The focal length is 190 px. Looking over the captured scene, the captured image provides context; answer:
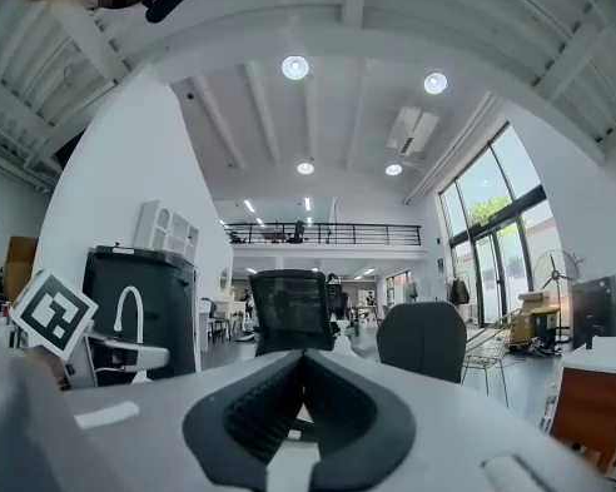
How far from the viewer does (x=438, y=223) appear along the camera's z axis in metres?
5.393

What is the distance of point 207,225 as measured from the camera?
3277 mm

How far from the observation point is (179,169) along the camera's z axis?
97.44 inches

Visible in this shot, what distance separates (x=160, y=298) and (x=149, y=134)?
2327 millimetres

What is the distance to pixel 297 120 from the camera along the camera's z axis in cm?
482.4

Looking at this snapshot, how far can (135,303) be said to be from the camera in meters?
0.689

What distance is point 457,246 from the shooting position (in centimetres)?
498.2

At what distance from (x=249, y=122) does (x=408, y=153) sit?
4700 millimetres

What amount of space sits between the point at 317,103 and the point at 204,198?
143.98 inches

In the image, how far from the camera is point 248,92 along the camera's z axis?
401.7 centimetres

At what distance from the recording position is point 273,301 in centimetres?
98.8

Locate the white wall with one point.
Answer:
[129, 174]

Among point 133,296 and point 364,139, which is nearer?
point 133,296

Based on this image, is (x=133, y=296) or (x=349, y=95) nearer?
(x=133, y=296)

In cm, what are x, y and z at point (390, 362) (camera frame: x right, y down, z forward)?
(39.4, 55.1, 76.7)

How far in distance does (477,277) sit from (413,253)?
2231 millimetres

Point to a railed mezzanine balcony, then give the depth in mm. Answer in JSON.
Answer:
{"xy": [323, 233], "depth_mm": 6589}

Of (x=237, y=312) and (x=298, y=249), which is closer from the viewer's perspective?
(x=237, y=312)

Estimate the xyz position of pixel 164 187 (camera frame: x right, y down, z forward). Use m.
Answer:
(-1.963, -0.832, 2.178)
